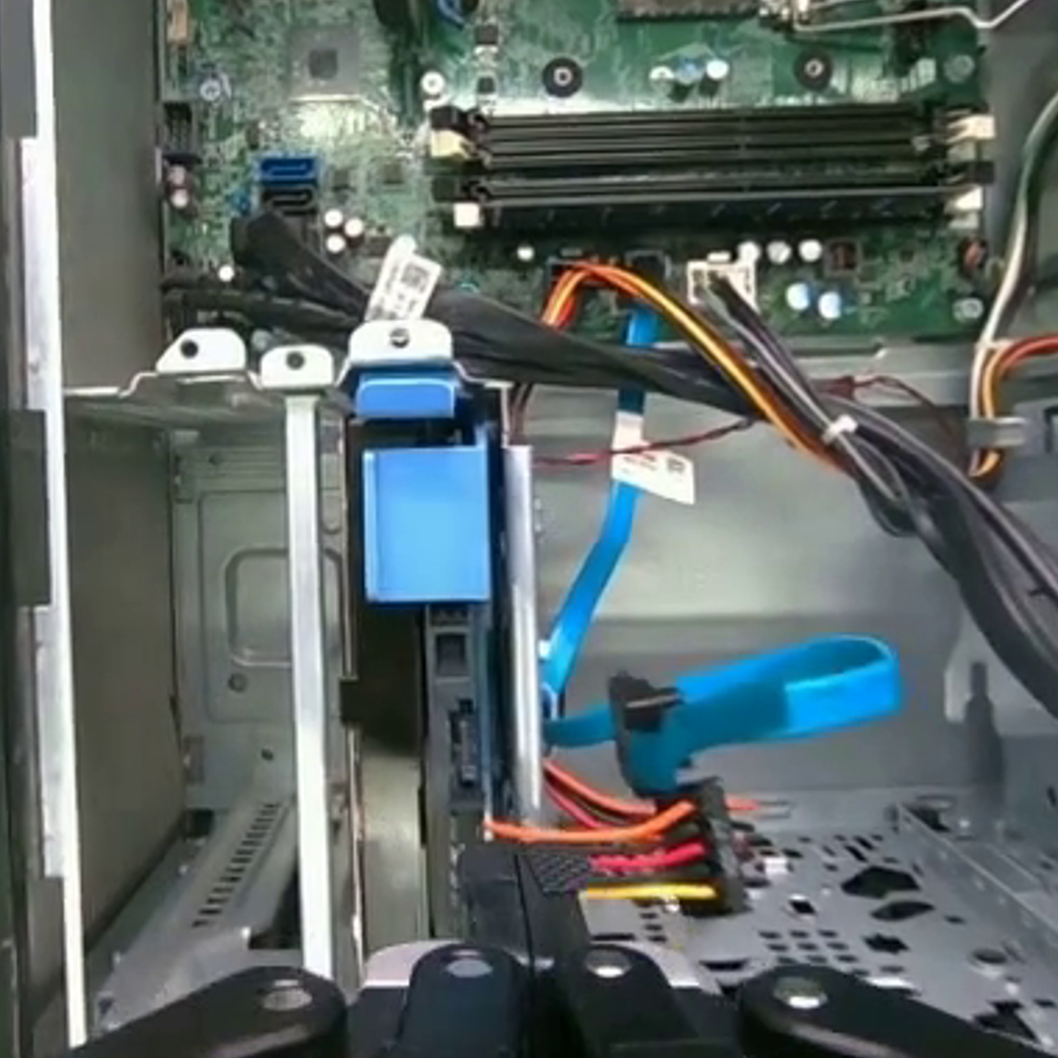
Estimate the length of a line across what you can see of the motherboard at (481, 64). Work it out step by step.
Physical span ≈ 24.3 cm
Edges: (162, 64), (981, 64)
Apparent span = 981 - 162 = 819 px
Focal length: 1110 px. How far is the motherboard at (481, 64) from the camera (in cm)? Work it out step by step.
Depth = focal length * physical span / apparent span = 1110 * 24.3 / 819 = 32.9 cm
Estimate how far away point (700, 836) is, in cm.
20.1
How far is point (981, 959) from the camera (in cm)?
24.7
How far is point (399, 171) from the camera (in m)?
0.327
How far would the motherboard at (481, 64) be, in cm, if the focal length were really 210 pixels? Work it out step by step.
Depth = focal length * physical span / apparent span = 210 * 24.3 / 819 = 6.2 cm
